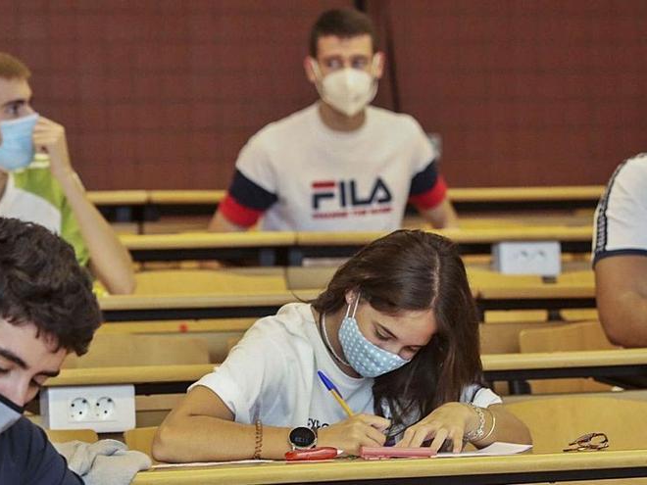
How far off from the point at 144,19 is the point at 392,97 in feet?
4.36

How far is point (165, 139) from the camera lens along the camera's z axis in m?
12.0

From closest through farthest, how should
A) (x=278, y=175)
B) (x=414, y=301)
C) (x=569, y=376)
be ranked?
(x=414, y=301) → (x=569, y=376) → (x=278, y=175)

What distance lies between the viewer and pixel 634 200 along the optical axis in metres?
6.91

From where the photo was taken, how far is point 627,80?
41.2ft

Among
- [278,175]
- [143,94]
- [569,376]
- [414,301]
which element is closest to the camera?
[414,301]

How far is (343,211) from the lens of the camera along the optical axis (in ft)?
31.3

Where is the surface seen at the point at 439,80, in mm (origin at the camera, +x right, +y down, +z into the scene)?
(576, -801, 12447)

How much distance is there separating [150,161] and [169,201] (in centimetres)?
138

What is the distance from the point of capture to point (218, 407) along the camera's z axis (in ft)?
15.8

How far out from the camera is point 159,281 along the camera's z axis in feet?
25.7

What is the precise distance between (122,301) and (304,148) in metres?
3.13

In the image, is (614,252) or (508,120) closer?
(614,252)

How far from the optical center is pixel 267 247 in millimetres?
8335

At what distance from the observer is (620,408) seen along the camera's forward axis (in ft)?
17.8

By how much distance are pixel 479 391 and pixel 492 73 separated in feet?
24.0

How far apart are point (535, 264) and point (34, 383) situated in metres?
5.02

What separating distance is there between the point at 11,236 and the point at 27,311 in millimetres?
122

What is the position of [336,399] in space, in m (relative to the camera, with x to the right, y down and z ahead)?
(0.03, 0.32, 5.15)

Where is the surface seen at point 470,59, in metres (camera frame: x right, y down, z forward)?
(0.73, -0.91, 12.46)

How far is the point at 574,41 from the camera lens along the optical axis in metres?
12.5

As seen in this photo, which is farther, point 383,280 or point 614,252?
point 614,252
